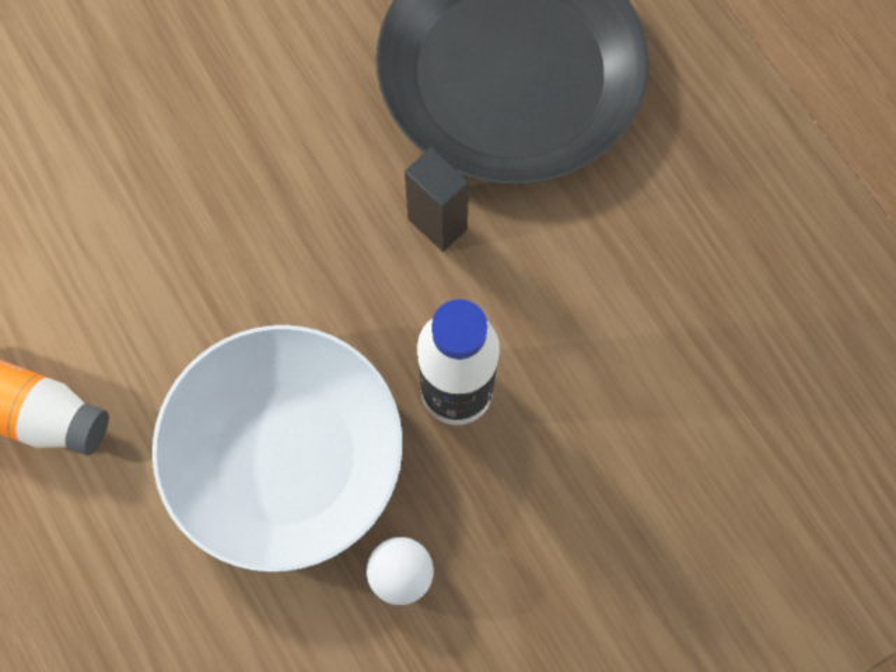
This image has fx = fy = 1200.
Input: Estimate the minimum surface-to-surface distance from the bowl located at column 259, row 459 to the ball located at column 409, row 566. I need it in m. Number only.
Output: 0.012
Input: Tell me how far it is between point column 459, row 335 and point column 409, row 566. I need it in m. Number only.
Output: 0.154
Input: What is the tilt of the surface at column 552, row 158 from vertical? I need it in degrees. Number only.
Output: 57
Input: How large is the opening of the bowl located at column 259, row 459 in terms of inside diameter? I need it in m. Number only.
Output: 0.146
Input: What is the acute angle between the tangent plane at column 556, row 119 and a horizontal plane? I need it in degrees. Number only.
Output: 0
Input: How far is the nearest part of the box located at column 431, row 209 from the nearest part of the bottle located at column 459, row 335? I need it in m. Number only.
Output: 0.071
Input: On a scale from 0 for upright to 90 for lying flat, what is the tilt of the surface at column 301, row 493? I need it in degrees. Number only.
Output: 90
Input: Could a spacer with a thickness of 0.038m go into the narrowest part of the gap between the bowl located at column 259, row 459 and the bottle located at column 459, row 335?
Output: No.
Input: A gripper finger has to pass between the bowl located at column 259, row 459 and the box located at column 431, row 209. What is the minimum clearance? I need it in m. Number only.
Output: 0.095
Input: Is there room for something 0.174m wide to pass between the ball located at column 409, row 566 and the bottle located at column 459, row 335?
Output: No.
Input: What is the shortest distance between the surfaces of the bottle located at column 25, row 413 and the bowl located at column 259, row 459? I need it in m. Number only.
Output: 0.038
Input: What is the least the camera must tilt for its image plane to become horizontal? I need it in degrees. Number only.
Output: 16
